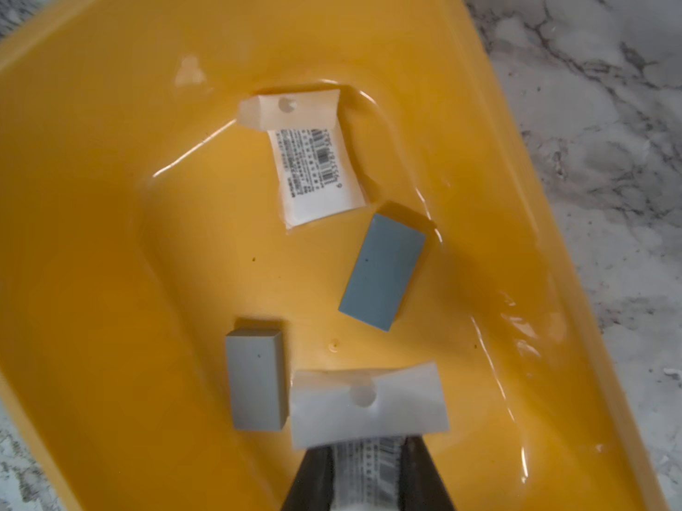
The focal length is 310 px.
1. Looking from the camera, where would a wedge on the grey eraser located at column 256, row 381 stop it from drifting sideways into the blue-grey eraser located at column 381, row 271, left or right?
Right
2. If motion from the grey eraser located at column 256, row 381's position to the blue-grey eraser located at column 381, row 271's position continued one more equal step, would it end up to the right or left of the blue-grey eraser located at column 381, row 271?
Right
